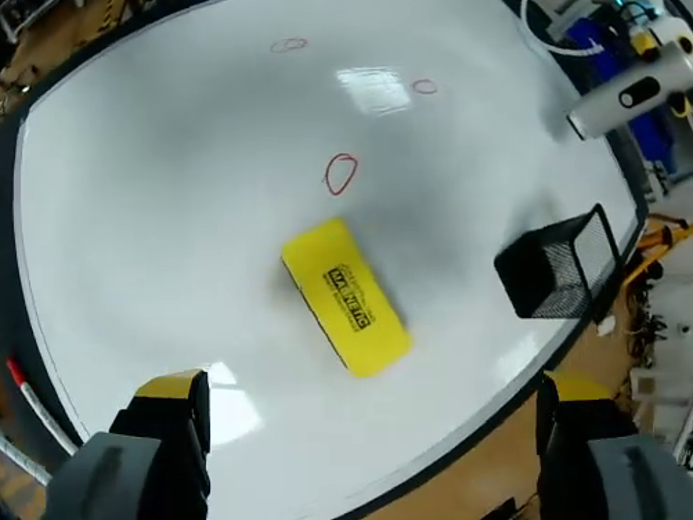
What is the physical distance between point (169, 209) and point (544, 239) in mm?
316

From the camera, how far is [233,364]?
19.9cm

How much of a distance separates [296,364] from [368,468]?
0.376 ft

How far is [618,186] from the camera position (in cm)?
34.1

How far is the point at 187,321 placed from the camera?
196 mm

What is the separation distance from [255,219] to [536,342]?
0.298m

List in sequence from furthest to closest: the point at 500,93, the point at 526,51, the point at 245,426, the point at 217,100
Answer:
the point at 526,51 → the point at 500,93 → the point at 217,100 → the point at 245,426

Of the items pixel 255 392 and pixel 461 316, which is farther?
pixel 461 316

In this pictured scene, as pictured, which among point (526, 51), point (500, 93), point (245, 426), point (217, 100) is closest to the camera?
point (245, 426)

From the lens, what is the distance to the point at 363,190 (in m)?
0.238

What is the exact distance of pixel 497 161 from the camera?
0.901 feet

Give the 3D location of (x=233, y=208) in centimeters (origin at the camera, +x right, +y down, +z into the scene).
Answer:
(-9.0, -4.0, 21.5)

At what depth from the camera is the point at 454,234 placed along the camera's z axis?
24.9cm

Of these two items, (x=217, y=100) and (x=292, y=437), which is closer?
(x=292, y=437)

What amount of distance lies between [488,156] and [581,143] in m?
0.242

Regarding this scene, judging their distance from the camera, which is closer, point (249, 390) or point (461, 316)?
point (249, 390)

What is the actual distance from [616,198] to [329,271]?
503 millimetres

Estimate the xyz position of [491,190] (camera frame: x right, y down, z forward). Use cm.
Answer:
(14.8, -7.2, 26.6)

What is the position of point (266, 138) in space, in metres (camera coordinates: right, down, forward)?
(-0.070, -0.102, 0.228)

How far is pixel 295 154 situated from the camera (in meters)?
0.231

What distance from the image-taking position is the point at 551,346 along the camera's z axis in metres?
0.257

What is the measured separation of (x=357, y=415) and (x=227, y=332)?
0.120 m

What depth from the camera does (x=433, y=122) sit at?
0.264 m
